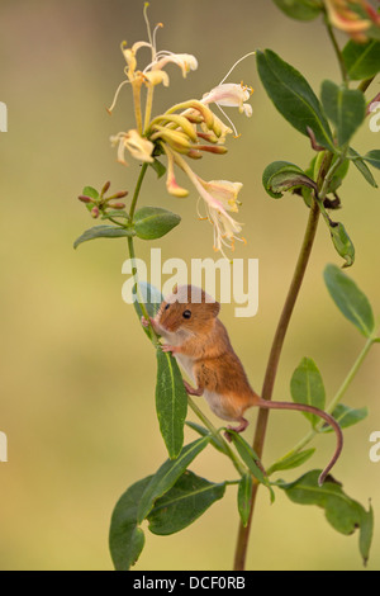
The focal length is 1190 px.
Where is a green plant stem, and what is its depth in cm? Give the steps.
Pixel: (272, 370)
Opposite edges: (234, 568), (313, 200)
Apparent size = √((313 - 234)² + (568 - 200)²) = 376 px
True size ≈ 16.0 cm
Distance = focal length × true size / apparent size = 1190 × 16.0 / 376 = 50.6 cm
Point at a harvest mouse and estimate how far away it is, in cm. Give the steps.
Pixel: (215, 362)
Opposite edges: (160, 306), (327, 473)
Apparent size = √((327 - 160)² + (473 - 306)²) = 236 px
True size ≈ 9.6 cm
Distance = focal length × true size / apparent size = 1190 × 9.6 / 236 = 48.4 cm
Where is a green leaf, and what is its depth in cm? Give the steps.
Pixel: (170, 402)
Opposite edges: (166, 353), (175, 457)
Apparent size = √((175 - 166)² + (457 - 353)²) = 104 px
True size ≈ 4.1 cm
Distance = focal length × true size / apparent size = 1190 × 4.1 / 104 = 46.9 cm
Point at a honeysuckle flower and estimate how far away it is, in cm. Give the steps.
Pixel: (184, 133)
Opposite edges: (146, 4), (232, 247)
Apparent size = √((232 - 146)² + (247 - 4)²) = 258 px
True size ≈ 10.0 cm
Distance = focal length × true size / apparent size = 1190 × 10.0 / 258 = 46.1 cm
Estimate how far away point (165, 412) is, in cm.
46.4
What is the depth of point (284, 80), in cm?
44.8
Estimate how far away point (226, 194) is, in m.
0.463
